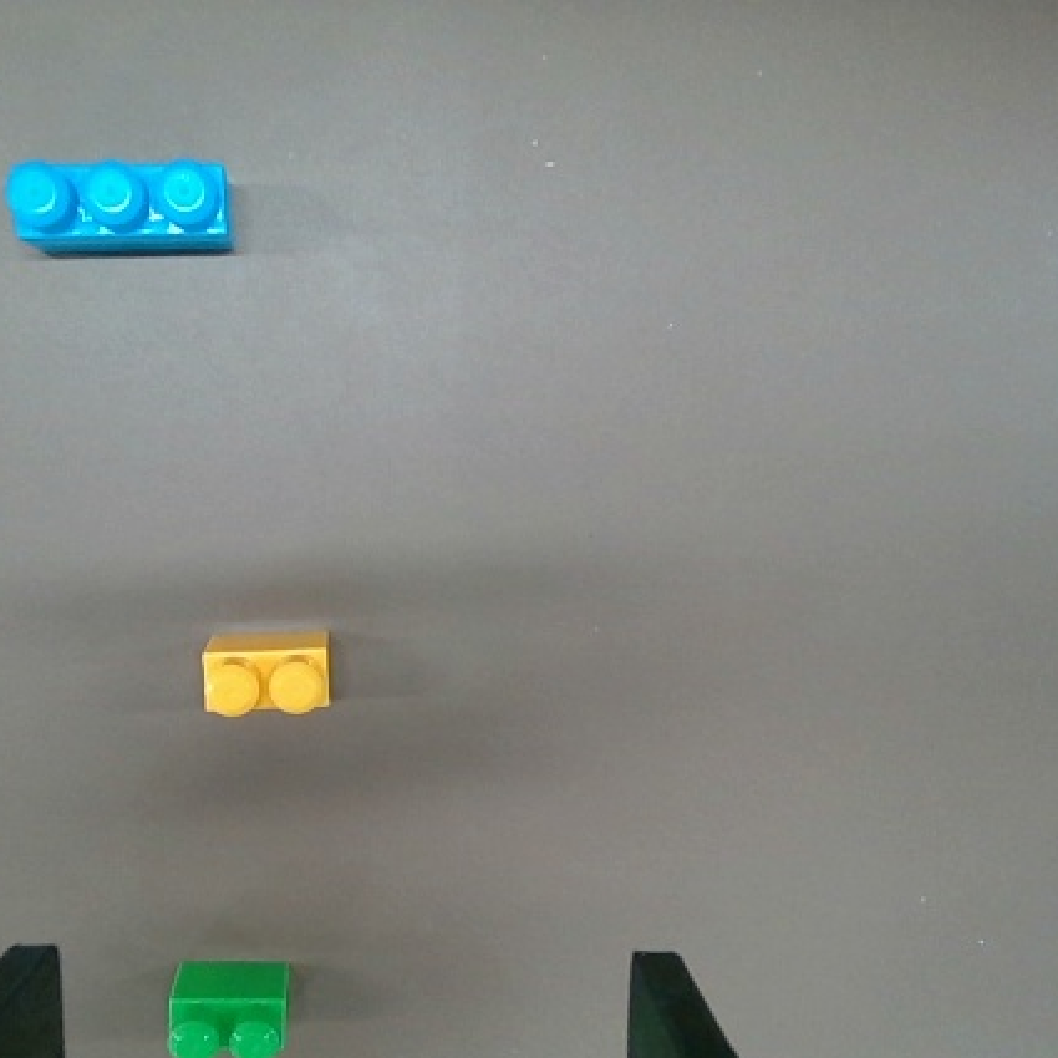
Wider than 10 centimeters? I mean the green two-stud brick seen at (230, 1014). No.
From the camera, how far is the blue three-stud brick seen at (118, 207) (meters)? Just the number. 0.424
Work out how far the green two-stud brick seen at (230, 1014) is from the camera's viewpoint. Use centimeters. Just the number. 52.0
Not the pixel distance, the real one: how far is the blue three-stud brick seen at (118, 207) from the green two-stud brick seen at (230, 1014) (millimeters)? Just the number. 410
